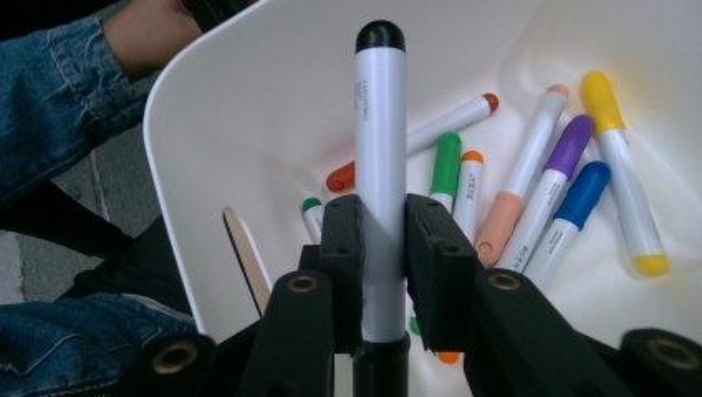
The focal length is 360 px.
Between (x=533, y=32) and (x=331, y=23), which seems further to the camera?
(x=533, y=32)

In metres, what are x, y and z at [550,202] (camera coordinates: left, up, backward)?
(-0.123, -0.003, -0.219)

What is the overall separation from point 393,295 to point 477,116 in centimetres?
19.3

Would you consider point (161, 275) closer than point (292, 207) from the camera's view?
No

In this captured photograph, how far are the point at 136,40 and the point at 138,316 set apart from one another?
24.8 centimetres

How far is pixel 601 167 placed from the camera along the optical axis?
22.0 centimetres

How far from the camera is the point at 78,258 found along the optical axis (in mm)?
1030

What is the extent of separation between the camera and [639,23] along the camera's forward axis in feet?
0.654

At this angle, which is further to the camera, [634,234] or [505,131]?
[505,131]

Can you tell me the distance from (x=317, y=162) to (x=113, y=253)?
39.3 cm

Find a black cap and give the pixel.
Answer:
[381,368]

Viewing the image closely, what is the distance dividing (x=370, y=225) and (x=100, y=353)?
0.301 meters

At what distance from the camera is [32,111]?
28.0 centimetres

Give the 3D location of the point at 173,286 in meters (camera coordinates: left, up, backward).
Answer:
(0.186, -0.093, -0.376)

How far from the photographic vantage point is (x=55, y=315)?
0.991ft

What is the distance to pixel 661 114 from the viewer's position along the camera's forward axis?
0.215 meters

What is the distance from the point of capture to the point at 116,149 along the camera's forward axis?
1.100m

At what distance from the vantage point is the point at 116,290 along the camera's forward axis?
15.48 inches
